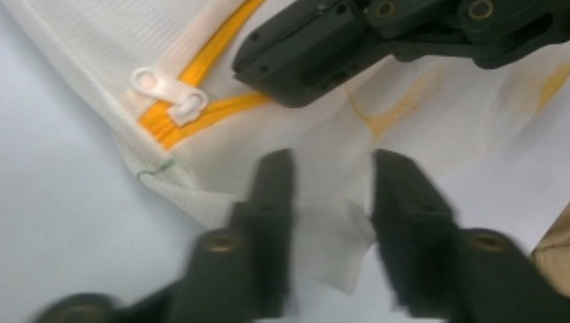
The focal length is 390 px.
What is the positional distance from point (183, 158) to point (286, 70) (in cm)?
3.8

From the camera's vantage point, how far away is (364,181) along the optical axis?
156 millimetres

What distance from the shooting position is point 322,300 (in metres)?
0.145

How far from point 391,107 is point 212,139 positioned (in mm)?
85

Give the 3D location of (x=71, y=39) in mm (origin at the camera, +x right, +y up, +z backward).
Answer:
(-53, 30, -96)

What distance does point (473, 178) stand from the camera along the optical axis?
0.179m

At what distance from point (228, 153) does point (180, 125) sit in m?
0.018

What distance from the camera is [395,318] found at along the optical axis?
0.516 feet

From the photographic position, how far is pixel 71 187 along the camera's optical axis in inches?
4.65

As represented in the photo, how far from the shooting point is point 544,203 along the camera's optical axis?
19.7cm

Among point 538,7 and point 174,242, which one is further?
point 174,242

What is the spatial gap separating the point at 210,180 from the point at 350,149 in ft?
0.203

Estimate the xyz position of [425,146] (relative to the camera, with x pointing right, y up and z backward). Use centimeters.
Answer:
(6.3, 0.7, -17.0)

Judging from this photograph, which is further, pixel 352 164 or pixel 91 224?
pixel 352 164

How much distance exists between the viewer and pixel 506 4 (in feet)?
0.288

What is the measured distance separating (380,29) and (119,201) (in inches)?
3.66

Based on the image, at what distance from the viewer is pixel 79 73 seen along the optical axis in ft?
0.320

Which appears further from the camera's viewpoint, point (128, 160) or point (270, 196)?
point (128, 160)

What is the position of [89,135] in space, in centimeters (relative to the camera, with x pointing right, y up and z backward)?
(-5.9, 0.8, -11.9)

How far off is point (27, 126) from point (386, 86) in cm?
13.0

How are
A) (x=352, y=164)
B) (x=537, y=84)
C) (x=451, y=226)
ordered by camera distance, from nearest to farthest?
1. (x=451, y=226)
2. (x=352, y=164)
3. (x=537, y=84)

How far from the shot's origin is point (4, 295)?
0.110 metres

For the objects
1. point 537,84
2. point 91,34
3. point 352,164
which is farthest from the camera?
point 537,84
